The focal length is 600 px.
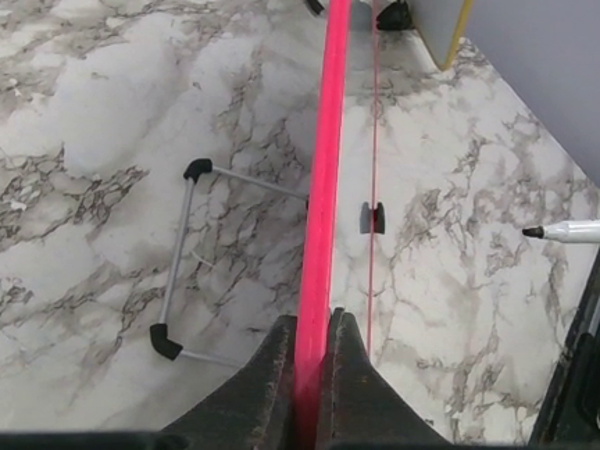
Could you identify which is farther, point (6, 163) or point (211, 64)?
point (211, 64)

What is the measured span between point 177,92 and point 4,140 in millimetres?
141

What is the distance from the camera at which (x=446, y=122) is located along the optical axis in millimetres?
683

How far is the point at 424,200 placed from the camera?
1.946ft

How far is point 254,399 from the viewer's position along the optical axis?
0.304ft

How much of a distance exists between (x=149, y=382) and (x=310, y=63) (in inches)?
14.24

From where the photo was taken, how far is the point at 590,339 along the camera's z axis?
0.62m

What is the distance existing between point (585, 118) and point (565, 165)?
0.284ft

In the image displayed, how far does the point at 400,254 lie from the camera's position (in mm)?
536

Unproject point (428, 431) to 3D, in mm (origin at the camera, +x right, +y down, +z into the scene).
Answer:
(18, 28, 80)

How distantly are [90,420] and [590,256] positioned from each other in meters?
0.61

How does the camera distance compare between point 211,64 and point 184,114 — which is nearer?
point 184,114

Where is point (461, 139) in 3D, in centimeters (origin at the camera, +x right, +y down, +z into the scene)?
(18.8, -9.8, 68.8)

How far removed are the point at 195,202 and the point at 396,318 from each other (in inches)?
7.45

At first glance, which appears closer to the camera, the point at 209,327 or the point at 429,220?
the point at 209,327

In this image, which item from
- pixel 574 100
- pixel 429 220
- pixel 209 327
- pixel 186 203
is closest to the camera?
pixel 209 327

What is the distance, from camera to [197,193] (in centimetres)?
45.2

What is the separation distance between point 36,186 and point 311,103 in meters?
0.27

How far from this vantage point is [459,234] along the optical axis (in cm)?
59.8

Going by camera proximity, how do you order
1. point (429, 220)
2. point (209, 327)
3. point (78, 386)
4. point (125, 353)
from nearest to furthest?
point (78, 386) < point (125, 353) < point (209, 327) < point (429, 220)

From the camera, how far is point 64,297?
36.3 centimetres

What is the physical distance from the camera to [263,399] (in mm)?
93

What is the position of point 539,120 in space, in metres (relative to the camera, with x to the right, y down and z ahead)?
(0.352, -0.153, 0.863)
